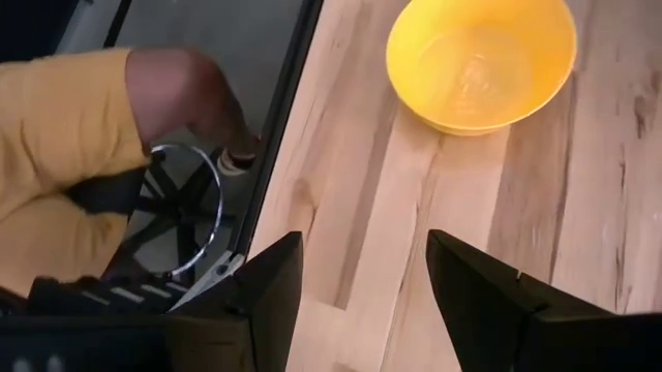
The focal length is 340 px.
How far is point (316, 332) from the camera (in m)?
0.260
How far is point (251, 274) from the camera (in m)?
0.074
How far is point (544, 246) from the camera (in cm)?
23.0
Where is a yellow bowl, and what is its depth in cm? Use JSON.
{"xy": [481, 53], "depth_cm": 26.6}
